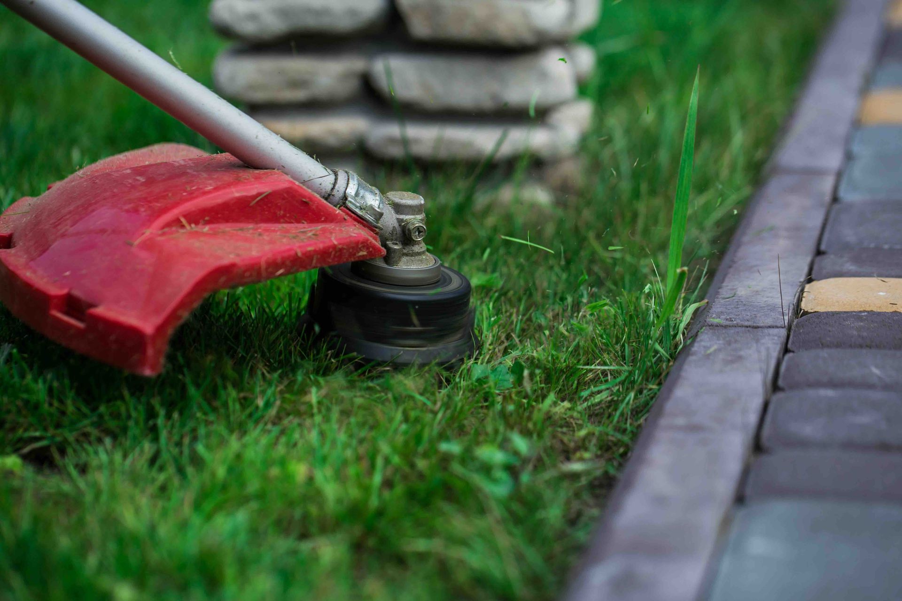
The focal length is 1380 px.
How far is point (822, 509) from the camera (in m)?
0.80
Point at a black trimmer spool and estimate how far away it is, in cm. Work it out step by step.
Location: (392, 315)
Edge pixels: (307, 304), (473, 324)
Size in the image = sqrt((473 - 307)^2 + (324 - 304)^2) = 167 px
True size: about 11.6 cm
Depth = focal length * true size / size in the image = 1380 * 11.6 / 167 = 95.9 cm
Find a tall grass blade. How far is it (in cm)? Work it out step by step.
Location: (683, 192)
Edge pixels: (668, 295), (697, 71)
Size in the image = sqrt((697 - 668)^2 + (295 - 71)^2) = 226 px
True size: about 15.8 cm
Depth = focal length * true size / size in the image = 1380 * 15.8 / 226 = 96.5 cm
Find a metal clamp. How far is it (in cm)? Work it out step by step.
Location: (364, 200)
Edge pixels: (347, 172), (381, 228)
Size in the image = sqrt((381 - 347)^2 + (228 - 172)^2) = 66 px
True size: about 4.5 cm
Depth = focal length * true size / size in the image = 1380 * 4.5 / 66 = 94.1 cm
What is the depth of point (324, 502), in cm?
82.2
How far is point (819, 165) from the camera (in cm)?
136.0
